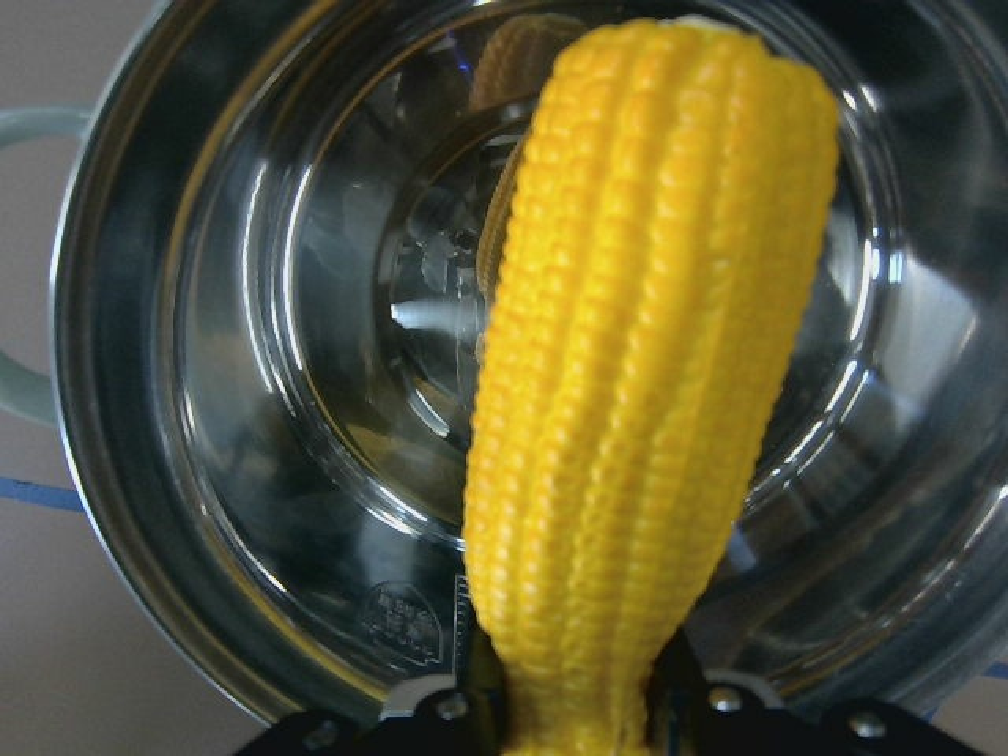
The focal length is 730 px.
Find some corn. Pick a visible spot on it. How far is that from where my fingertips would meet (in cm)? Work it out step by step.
Where the fingertips would meet: pixel (564, 642), depth ~ 16.0 cm
Corn: pixel (678, 172), depth ~ 10.2 cm
Ahead = object depth - fingertip depth = 10.2 - 16.0 = -5.8 cm
Right of the fingertips ~ 1.2 cm
Down from the fingertips ~ -8.7 cm
Distance = sqrt(ahead**2 + right**2 + down**2) = sqrt((-5.8)**2 + 1.2**2 + (-8.7)**2) = 10.5 cm
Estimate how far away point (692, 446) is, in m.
0.115
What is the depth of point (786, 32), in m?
0.178
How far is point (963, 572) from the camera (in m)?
0.189
